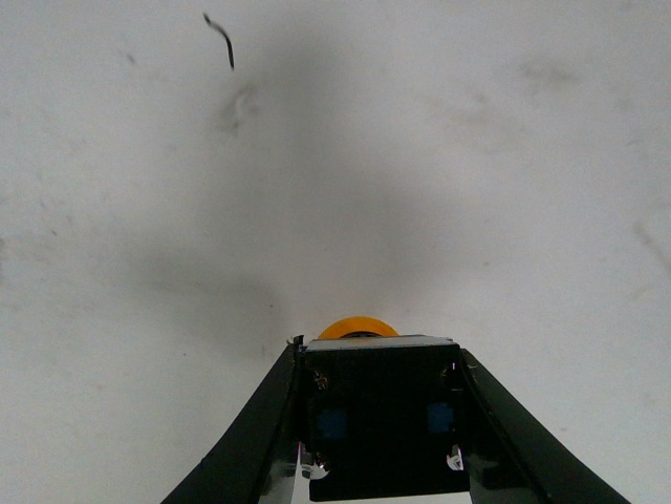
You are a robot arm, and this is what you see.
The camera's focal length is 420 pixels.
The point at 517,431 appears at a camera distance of 3 in.
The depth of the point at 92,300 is 7 in.
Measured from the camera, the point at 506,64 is 9 in away.
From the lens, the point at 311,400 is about 3 in away.
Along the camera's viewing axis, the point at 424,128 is 9 in out.
